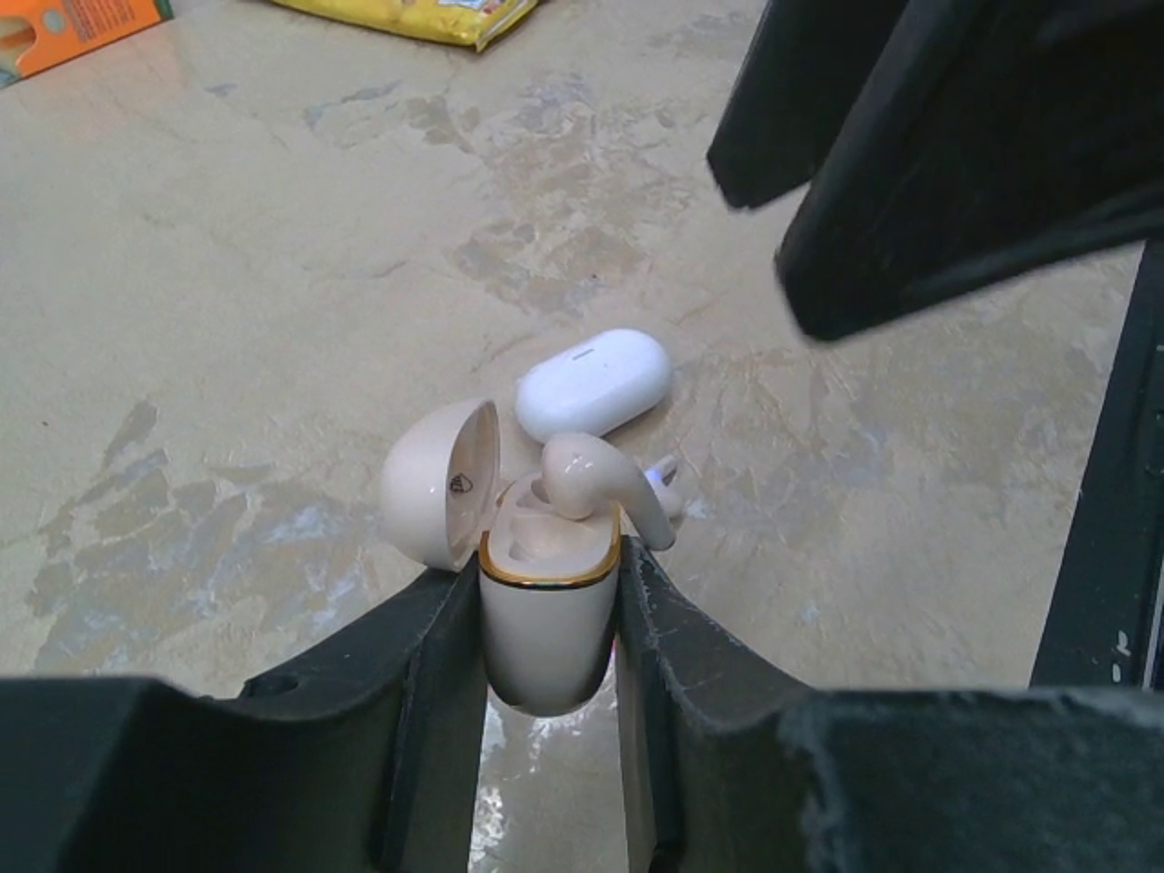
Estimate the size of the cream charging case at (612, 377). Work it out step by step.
Physical size ~ 6.4 cm
Edges: (520, 424), (664, 352)
Apparent size = sqrt((664 - 520)**2 + (424 - 352)**2) = 161 px
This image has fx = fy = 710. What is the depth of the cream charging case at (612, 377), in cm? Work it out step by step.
Distance from the camera = focal length * physical size / apparent size = 710 * 6.4 / 161 = 28.2 cm
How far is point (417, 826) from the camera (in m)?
0.073
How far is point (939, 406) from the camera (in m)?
0.300
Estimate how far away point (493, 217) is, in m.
0.371
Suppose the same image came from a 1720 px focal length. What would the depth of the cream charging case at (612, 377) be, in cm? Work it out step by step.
Distance from the camera = focal length * physical size / apparent size = 1720 * 6.4 / 161 = 68.4 cm
